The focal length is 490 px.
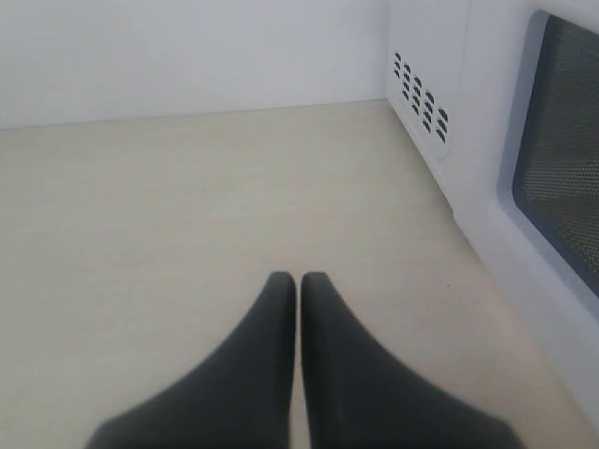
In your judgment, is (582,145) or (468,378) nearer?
(582,145)

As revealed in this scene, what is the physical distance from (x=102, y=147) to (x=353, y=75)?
0.322 metres

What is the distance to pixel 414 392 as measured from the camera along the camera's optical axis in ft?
0.215

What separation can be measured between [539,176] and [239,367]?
0.952 feet

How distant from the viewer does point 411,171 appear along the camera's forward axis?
0.508 meters

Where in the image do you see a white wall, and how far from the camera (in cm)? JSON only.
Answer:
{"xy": [184, 39], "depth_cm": 58.0}

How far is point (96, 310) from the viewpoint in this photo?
377 millimetres

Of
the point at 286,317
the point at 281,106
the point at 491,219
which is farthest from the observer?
the point at 281,106

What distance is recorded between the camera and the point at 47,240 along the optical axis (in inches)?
17.72

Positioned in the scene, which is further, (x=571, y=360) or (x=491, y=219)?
(x=491, y=219)

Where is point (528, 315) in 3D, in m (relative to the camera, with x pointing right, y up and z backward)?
(0.150, -0.060, -0.330)

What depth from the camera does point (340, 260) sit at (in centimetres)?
40.5

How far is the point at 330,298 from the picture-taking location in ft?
0.321

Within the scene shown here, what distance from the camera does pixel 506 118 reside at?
1.072 feet

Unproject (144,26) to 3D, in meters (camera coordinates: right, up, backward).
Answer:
(-0.180, 0.230, -0.567)

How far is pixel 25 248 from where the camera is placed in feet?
1.453

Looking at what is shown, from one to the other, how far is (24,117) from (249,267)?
41.7cm

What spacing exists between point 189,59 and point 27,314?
35.1 cm
